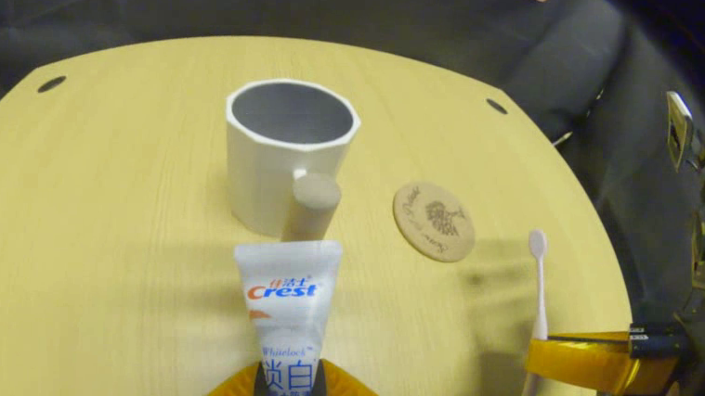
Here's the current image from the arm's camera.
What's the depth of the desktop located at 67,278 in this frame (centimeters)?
13 centimeters
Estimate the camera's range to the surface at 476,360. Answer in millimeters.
185 millimeters
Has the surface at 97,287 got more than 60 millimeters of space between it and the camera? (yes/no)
Yes
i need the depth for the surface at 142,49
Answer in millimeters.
345 millimeters
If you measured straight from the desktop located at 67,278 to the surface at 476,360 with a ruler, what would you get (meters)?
0.32 meters
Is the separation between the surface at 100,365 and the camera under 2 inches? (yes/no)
No
